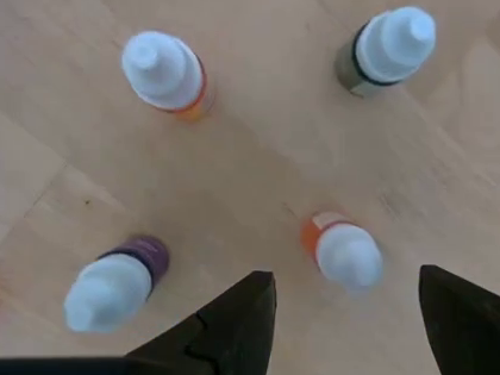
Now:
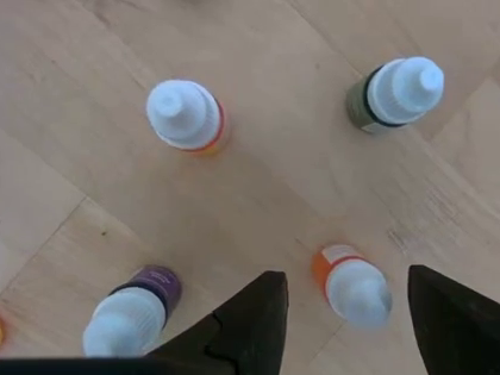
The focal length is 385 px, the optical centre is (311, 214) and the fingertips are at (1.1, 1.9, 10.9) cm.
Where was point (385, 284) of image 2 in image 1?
[377, 248]
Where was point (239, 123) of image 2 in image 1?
[224, 85]
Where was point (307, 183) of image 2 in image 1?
[296, 148]
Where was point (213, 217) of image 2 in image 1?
[199, 183]
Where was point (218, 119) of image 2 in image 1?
[200, 76]
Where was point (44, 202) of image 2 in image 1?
[24, 171]
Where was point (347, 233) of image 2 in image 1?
[337, 199]
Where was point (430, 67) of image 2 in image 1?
[420, 16]
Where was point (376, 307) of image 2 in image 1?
[367, 268]
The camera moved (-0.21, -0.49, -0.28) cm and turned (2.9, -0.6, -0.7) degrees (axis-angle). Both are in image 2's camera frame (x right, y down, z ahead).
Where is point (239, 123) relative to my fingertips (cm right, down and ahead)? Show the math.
Match in image 1: (224, 85)
Lens distortion: small
Without the rotation = (224, 85) rotated by (-2.9, 0.6, 0.7) degrees = (231, 106)
Disparity in y = 106 − 123 = -17 px
Pixels from centre = 106 − 214 = -108 px
Depth = (focal length × move down − pixels from centre × move ahead) ÷ disparity = (385 × (-0.49) − (-108) × (-0.28)) ÷ (-17) = (-188.65 − 30.24) ÷ (-17) = -218.89 ÷ (-17) = 12.9 cm
Right of the camera = (x − centre x) × depth ÷ focal length = (239 − 311) × 12.9 ÷ 385 = -2.4 cm
Down from the camera = (y − centre y) × depth ÷ focal length = (123 − 214) × 12.9 ÷ 385 = -3.0 cm
Offset = (right, down, depth) − fingertips = (-2.4, -3.0, 12.9) − (1.1, 1.9, 10.9) = (-3.5, -4.9, 2.0) cm
Between the fingers? no
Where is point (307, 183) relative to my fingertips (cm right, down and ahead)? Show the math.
Match in image 1: (296, 148)
Lens distortion: small
Without the rotation = (296, 148) rotated by (-2.9, 0.6, 0.7) degrees = (301, 168)
Disparity in y = 168 − 183 = -15 px
Pixels from centre = 168 − 214 = -46 px
Depth = (focal length × move down − pixels from centre × move ahead) ÷ disparity = (385 × (-0.49) − (-46) × (-0.28)) ÷ (-15) = (-188.65 − 12.88) ÷ (-15) = -201.53 ÷ (-15) = 13.4 cm
Right of the camera = (x − centre x) × depth ÷ focal length = (307 − 311) × 13.4 ÷ 385 = -0.1 cm
Down from the camera = (y − centre y) × depth ÷ focal length = (183 − 214) × 13.4 ÷ 385 = -1.1 cm
Offset = (right, down, depth) − fingertips = (-0.1, -1.1, 13.4) − (1.1, 1.9, 10.9) = (-1.2, -3.0, 2.5) cm
Between the fingers? no
